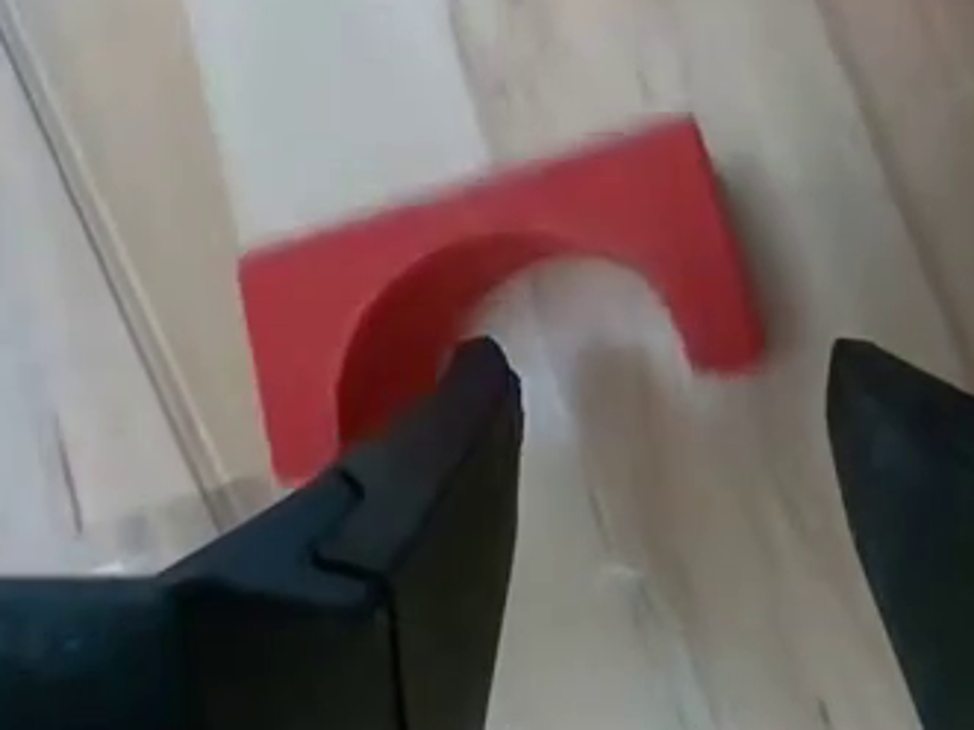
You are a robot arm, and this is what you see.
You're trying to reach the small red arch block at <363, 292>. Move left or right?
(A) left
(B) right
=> (A)
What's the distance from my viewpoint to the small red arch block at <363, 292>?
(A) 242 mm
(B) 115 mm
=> (B)
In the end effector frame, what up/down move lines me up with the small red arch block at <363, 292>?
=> Up 9 mm.
